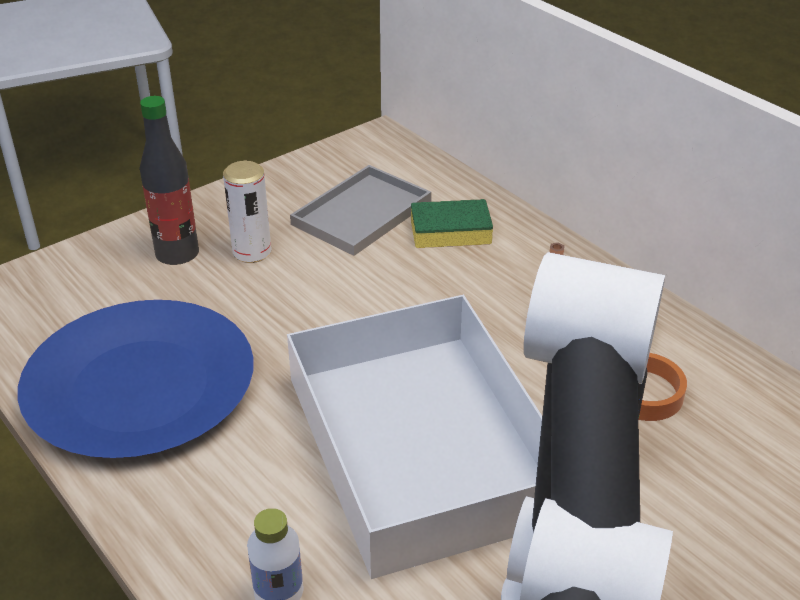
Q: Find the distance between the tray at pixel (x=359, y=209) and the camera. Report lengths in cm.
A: Approx. 153 cm.
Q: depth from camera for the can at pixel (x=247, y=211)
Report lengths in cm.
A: Approx. 138 cm.
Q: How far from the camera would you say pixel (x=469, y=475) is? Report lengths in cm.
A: Approx. 113 cm.
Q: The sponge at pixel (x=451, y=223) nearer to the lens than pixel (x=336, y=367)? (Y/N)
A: N.
